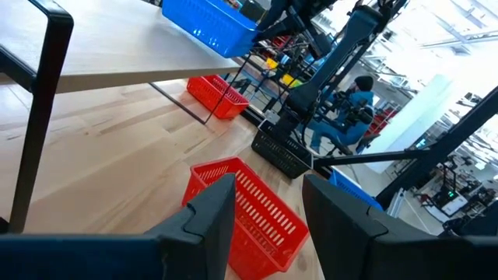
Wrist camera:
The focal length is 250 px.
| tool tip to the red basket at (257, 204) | 28 centimeters |
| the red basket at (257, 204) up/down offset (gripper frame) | down by 16 centimeters |
